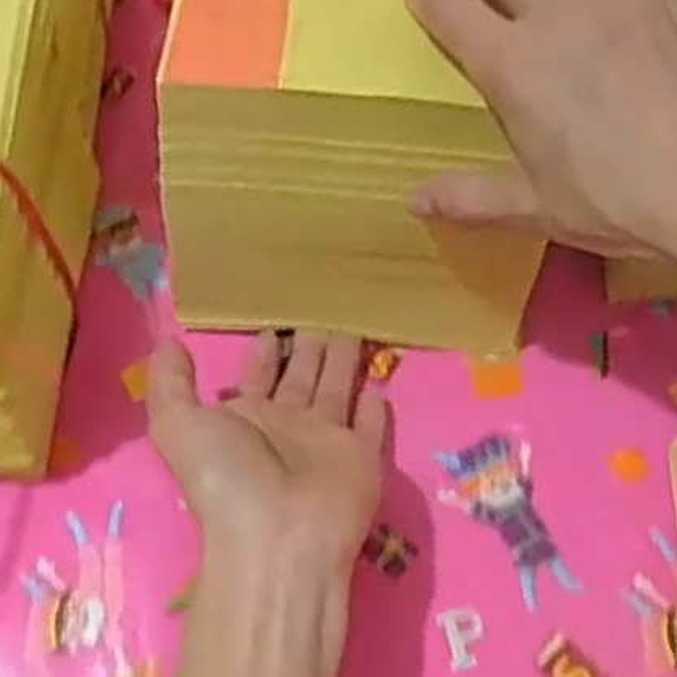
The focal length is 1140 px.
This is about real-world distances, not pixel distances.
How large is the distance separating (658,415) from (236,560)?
220 millimetres

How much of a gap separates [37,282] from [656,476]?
27.8cm

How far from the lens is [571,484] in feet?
1.641

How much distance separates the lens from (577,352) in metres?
0.528

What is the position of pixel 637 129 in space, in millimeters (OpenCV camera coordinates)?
(90, -63, 337)

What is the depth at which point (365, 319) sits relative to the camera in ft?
1.724

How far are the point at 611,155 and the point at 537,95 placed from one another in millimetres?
34

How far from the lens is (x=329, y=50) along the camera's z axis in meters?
0.412

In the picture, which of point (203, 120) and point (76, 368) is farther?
point (76, 368)

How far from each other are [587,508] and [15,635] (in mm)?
244

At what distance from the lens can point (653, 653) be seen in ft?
1.527

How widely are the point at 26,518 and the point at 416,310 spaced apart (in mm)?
193

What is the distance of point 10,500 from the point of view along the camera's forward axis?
0.496 metres

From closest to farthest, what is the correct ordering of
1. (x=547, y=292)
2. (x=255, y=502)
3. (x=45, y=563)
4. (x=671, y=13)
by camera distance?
(x=671, y=13)
(x=255, y=502)
(x=45, y=563)
(x=547, y=292)

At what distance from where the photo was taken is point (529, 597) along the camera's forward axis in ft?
1.570

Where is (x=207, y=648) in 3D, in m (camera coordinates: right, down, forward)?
(-0.043, 0.101, 0.377)

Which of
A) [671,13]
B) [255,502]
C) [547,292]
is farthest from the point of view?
[547,292]

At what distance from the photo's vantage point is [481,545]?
48.9 cm

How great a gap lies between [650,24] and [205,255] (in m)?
0.220

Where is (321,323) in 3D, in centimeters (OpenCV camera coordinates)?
(-0.8, -0.7, 52.5)

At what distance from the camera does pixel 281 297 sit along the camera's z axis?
20.34 inches

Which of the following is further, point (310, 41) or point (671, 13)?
point (310, 41)

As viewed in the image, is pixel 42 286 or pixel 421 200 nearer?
pixel 421 200
